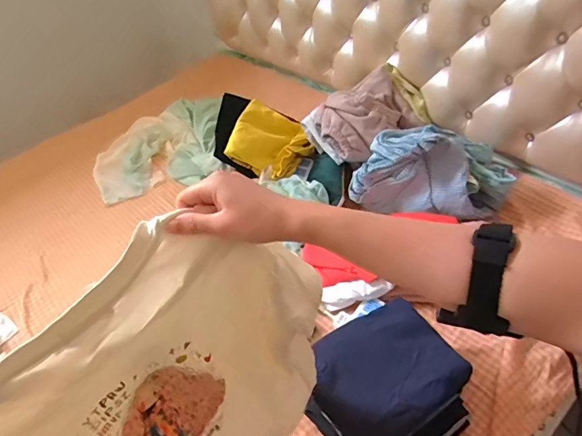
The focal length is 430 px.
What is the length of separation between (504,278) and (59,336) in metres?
0.325

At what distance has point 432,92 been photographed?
1247 millimetres

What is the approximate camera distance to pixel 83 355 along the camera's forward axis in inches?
13.48

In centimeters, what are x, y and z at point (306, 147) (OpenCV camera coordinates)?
(4.9, -22.1, 135.4)

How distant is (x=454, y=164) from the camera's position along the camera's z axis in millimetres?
1090

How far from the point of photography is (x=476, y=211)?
109.6cm

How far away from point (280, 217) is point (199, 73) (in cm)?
151.4

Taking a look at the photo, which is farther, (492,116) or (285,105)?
(285,105)

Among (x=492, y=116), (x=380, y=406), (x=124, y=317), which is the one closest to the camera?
(x=124, y=317)

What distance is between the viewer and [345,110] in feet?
4.067

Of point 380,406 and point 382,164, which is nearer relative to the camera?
point 380,406

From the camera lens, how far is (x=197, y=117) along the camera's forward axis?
158.6 centimetres

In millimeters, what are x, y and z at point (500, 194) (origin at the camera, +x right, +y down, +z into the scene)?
(519, -58, 1076)

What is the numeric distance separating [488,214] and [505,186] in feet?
0.366

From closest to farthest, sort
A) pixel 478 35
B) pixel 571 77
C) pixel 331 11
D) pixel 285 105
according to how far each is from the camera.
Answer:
pixel 571 77 → pixel 478 35 → pixel 331 11 → pixel 285 105

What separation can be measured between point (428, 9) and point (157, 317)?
1.090 meters

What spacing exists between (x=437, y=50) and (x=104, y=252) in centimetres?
110.9

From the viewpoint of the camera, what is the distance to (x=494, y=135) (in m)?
1.261

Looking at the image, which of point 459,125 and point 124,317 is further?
point 459,125

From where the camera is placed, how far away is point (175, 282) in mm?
382

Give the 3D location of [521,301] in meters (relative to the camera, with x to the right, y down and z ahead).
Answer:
(0.157, 0.057, 0.296)

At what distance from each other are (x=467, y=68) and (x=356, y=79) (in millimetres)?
434

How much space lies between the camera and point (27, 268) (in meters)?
1.249
